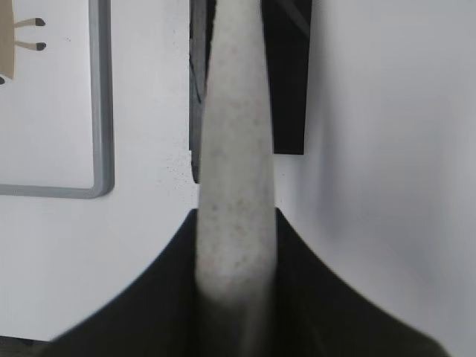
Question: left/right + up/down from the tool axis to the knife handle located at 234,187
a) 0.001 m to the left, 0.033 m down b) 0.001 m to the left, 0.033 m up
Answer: b

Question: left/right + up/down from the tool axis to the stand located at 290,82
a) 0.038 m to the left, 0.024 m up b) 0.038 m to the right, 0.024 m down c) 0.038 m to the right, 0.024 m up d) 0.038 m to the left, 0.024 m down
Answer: c

